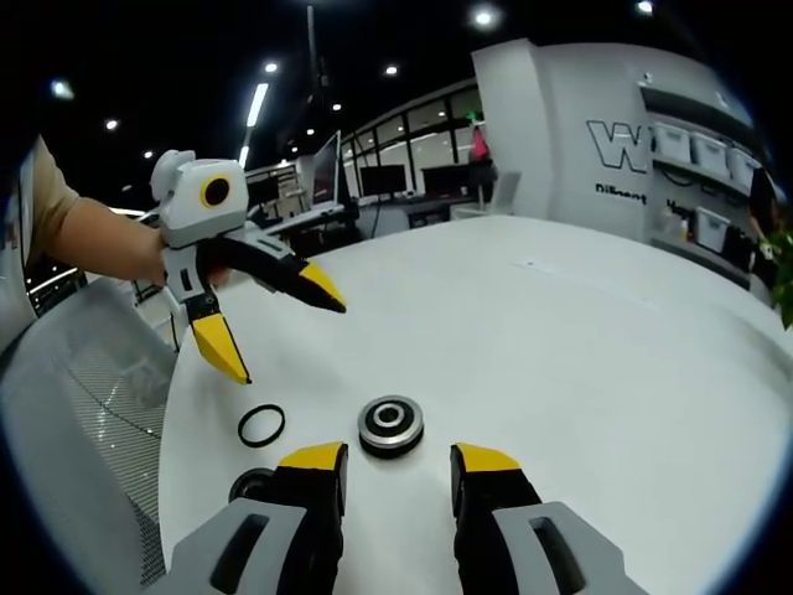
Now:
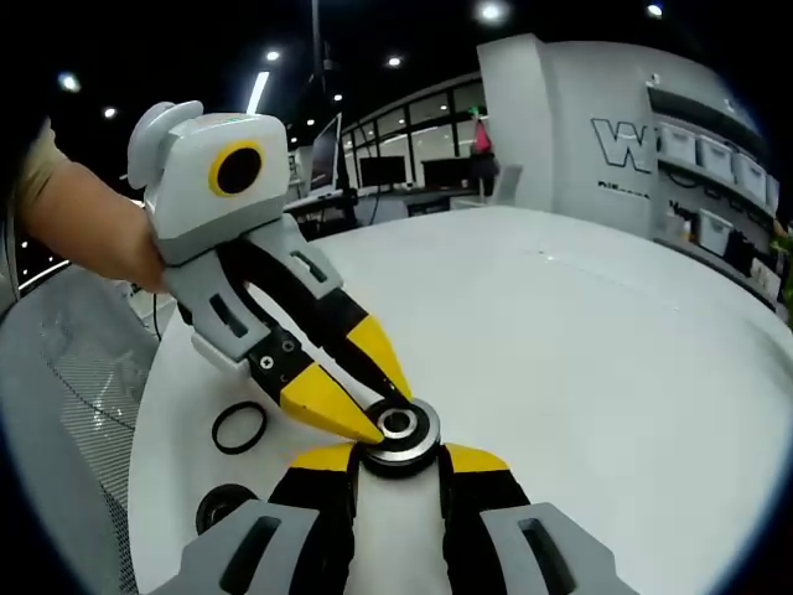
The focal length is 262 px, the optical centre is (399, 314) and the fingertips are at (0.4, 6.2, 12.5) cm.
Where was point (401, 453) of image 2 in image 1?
[392, 438]
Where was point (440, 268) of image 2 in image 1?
[435, 282]
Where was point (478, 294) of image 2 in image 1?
[468, 306]
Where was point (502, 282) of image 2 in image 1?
[491, 294]
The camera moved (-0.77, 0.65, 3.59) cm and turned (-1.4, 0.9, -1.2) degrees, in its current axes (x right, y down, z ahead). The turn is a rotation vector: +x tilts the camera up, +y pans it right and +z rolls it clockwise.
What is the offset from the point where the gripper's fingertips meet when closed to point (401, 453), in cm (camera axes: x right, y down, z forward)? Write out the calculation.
Same point in image 1: (392, 438)
Lens distortion: too large to triangulate
Estimated depth: about 10.5 cm
Right of the camera: about 0.1 cm
Down from the camera: about 6.2 cm
From the fingertips = (right, down, depth) - fingertips = (0.1, 6.2, 10.5) - (0.4, 6.2, 12.5) = (-0.3, 0.0, -2.0) cm
Between the fingers? yes
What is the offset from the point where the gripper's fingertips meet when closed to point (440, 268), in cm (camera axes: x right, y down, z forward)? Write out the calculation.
Same point in image 1: (435, 282)
Lens distortion: small
Corrected for the turn = (435, 282) rotated by (1.4, -0.9, 1.2) degrees = (432, 276)
Disparity in x = 432 - 440 = -8 px, too small to triangulate
Estimated depth: about 35.4 cm
Right of the camera: about 5.7 cm
Down from the camera: about -6.4 cm
From the fingertips = (right, down, depth) - fingertips = (5.7, -6.4, 35.4) - (0.4, 6.2, 12.5) = (5.3, -12.6, 22.9) cm
Between the fingers? no
